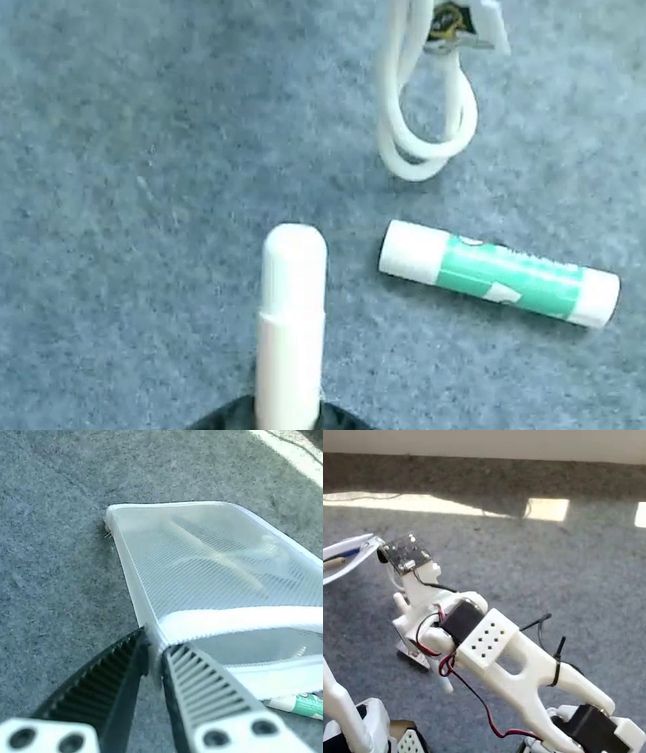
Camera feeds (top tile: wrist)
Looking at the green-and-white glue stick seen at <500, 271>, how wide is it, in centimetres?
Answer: 2.0
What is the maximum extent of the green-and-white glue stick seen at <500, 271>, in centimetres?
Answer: 8.3
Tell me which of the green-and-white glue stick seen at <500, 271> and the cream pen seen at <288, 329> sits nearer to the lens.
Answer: cream pen
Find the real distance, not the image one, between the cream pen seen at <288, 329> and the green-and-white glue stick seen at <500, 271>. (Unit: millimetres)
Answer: 125
